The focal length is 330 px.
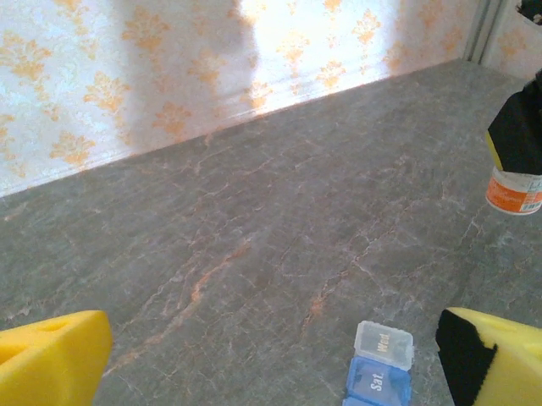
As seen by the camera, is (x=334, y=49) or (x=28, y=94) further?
(x=334, y=49)

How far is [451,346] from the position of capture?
88mm

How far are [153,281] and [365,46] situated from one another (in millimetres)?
521

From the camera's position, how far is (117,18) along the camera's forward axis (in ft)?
1.31

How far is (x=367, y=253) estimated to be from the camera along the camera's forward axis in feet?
1.10

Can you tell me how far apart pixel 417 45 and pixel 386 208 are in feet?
1.40

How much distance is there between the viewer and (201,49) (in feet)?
1.52

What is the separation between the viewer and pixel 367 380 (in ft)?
0.74

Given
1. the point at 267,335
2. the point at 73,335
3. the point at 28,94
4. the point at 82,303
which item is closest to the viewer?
the point at 73,335

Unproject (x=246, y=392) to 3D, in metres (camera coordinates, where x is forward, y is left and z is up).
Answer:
(0.248, 0.015, -0.142)

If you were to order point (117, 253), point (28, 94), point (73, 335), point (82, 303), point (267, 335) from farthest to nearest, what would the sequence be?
point (28, 94) → point (117, 253) → point (82, 303) → point (267, 335) → point (73, 335)

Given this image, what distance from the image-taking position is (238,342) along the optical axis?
0.28 meters

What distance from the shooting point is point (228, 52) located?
0.48m

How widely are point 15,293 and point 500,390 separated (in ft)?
1.32

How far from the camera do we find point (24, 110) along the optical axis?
0.41 m

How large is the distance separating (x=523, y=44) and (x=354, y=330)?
661mm

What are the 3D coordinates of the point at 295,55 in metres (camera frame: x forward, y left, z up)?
(0.534, -0.045, 0.239)

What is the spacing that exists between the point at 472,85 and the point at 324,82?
26.2 cm

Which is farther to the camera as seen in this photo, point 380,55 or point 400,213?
point 380,55

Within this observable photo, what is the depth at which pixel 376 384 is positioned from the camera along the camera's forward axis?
22.4 cm

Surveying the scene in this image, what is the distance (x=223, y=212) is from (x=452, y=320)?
32.3 centimetres

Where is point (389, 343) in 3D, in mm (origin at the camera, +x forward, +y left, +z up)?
(243, -90, -103)

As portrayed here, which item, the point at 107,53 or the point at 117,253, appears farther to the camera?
the point at 107,53
